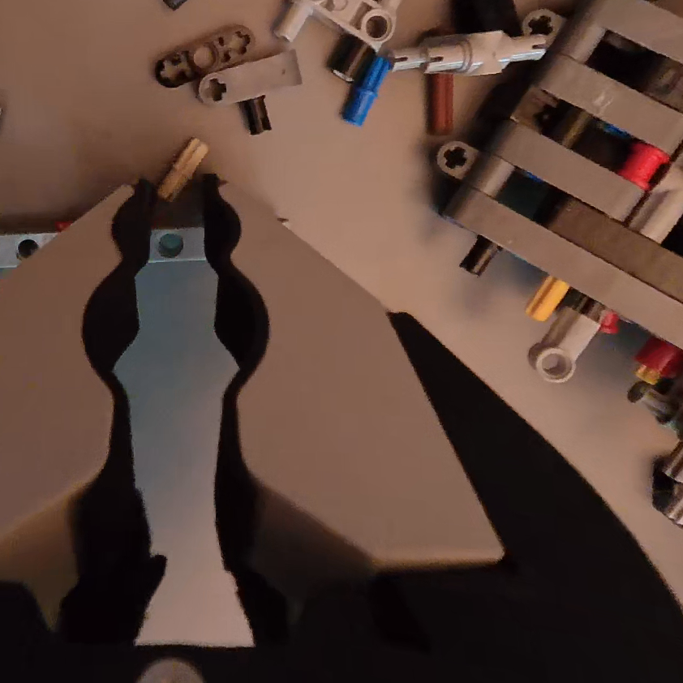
**Depth reading at the surface at <238, 629> (centimeters)? No need to be exact. Format: JSON**
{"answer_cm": 19}

**Depth reading at the surface at <32, 353> (centimeters)? No need to be exact. Format: JSON**
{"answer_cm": 8}

**Depth reading at the surface at <230, 631> (centimeters)? No need to be exact. Format: JSON**
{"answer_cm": 19}

**Depth reading at the surface at <310, 17> (centimeters)? No need to be exact. Format: JSON**
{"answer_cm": 14}

**Depth reading at the surface at <6, 173> (centimeters)? No need to be exact. Format: JSON**
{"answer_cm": 13}

**Depth reading at the surface at <626, 513> (centimeters)? No need to be exact. Format: JSON**
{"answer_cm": 21}

**How much is the distance from the surface at <626, 513> to the surface at <310, 17> (centimeters)? No need to be exact. Format: JSON**
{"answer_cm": 16}

**The surface at <230, 631> and the surface at <6, 173>: distance (centimeters)? No need to be exact. Format: JSON**
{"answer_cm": 14}

